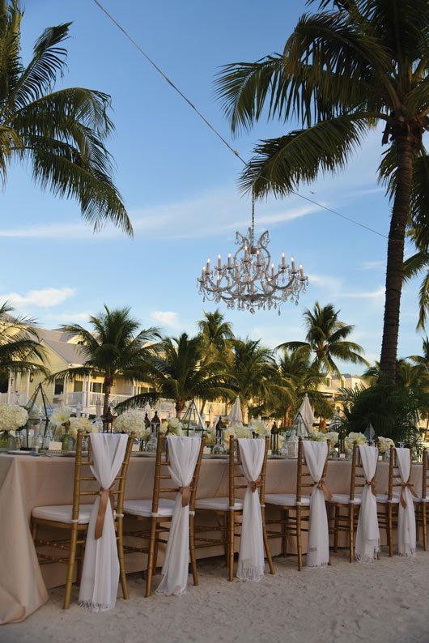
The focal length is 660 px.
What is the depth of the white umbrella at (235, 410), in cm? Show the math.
Opposite edges: (237, 396), (238, 424)
Real span ≈ 35.3 cm
Apparent span = √((238 - 237)² + (424 - 396)²) = 28 px
Depth = focal length · real span / apparent span = 660 · 35.3 / 28 = 832.1 cm
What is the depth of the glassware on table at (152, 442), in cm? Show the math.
Opposite edges: (152, 433), (151, 453)
Real span ≈ 19.6 cm
Apparent span = √((152 - 151)² + (453 - 433)²) = 20 px
Depth = focal length · real span / apparent span = 660 · 19.6 / 20 = 646.8 cm
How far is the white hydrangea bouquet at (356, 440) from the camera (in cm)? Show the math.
Opposite edges: (345, 449), (364, 435)
Real span ≈ 25.8 cm
Apparent span = √((364 - 345)² + (449 - 435)²) = 24 px
Depth = focal length · real span / apparent span = 660 · 25.8 / 24 = 709.5 cm
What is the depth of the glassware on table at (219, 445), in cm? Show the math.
Opposite edges: (218, 437), (218, 455)
Real span ≈ 18.2 cm
Apparent span = 455 - 437 = 18 px
Depth = focal length · real span / apparent span = 660 · 18.2 / 18 = 667.3 cm
